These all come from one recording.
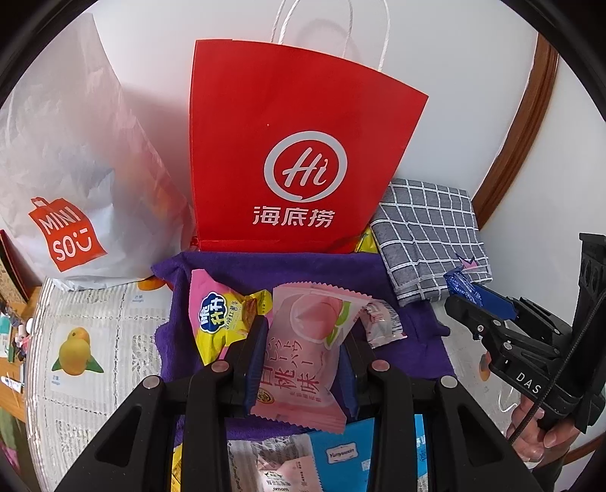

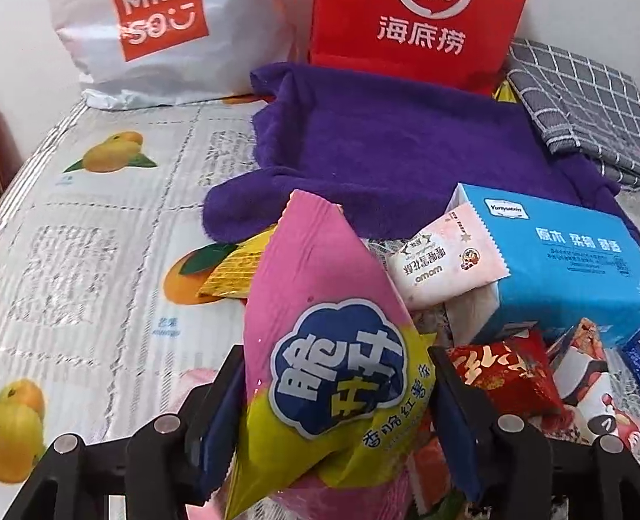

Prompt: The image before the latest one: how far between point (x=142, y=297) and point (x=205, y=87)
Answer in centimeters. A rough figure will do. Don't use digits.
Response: Twenty-four centimetres

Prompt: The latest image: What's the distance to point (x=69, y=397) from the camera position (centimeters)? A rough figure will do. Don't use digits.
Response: Fifteen centimetres

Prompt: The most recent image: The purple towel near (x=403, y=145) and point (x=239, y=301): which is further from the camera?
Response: The purple towel near (x=403, y=145)

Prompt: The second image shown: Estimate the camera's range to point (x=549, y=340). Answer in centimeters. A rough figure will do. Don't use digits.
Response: Seventeen centimetres

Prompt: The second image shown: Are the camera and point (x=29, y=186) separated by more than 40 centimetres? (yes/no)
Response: No

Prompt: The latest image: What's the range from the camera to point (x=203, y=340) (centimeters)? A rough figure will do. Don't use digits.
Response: Eighteen centimetres

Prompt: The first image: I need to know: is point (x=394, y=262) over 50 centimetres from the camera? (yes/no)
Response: No

